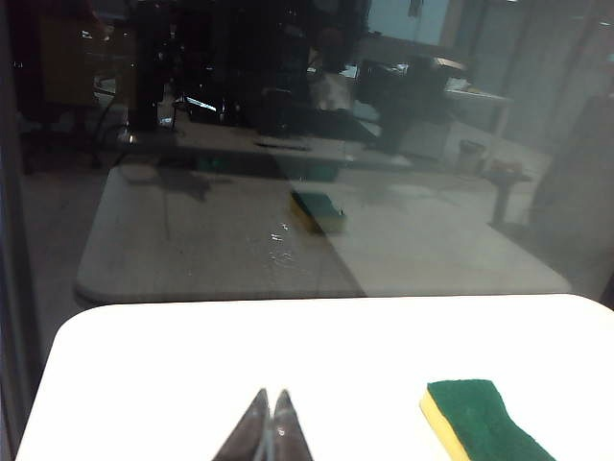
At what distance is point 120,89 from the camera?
1.201ft

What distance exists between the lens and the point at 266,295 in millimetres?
511

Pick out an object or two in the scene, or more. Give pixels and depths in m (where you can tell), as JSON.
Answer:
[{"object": "glass", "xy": [317, 144]}, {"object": "sponge", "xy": [485, 420], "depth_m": 0.367}]

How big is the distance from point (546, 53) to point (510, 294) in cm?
33.2

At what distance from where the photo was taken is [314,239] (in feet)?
1.621

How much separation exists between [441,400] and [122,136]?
360 mm

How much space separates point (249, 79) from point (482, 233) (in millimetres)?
355

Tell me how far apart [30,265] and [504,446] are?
444mm

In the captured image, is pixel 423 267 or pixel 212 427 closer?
pixel 212 427

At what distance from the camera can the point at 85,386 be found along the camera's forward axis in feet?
1.153

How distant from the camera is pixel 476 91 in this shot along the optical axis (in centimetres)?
46.1

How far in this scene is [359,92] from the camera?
42.4cm

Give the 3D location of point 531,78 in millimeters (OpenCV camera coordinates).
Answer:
(234, -166, 473)

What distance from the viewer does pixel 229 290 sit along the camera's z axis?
49.3cm

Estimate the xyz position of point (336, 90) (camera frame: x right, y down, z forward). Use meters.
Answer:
(0.020, -0.134, 0.416)

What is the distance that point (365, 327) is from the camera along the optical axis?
0.488 m

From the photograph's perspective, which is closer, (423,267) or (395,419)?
(395,419)
